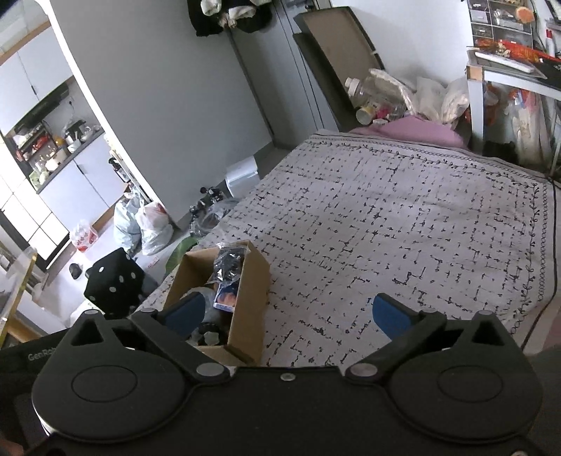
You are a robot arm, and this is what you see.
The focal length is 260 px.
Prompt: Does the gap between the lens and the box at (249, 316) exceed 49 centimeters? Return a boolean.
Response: false

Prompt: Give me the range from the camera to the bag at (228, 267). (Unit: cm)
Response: Somewhere near 40.3 centimeters.

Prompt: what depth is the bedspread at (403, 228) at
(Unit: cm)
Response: The bedspread at (403, 228) sits about 45.3 centimeters away.

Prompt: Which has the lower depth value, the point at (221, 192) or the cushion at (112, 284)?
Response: It looks like the cushion at (112, 284) is nearer.

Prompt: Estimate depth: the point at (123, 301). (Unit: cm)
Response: About 112.2 centimeters.

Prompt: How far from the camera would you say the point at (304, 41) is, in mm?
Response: Depth: 704 millimeters.

